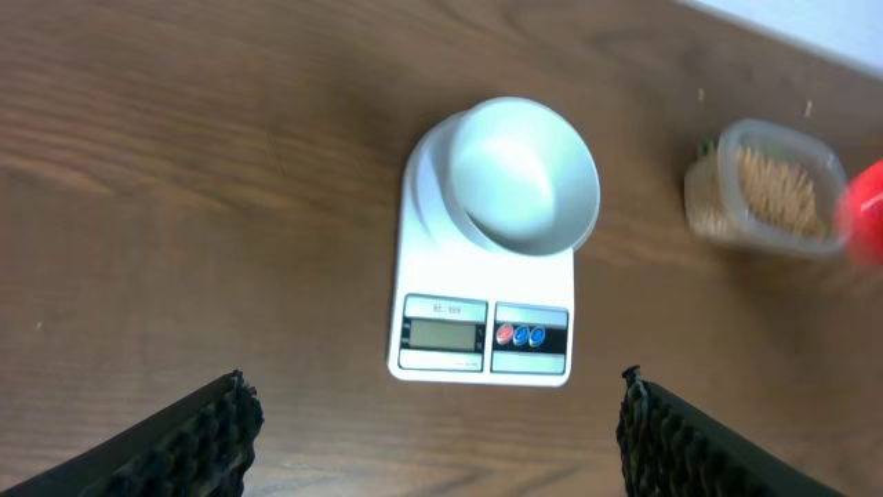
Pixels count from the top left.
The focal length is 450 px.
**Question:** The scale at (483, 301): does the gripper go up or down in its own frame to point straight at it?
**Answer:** It's down.

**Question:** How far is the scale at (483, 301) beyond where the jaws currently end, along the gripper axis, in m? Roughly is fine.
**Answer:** 0.23m more.

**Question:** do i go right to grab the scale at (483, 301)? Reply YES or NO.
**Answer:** YES

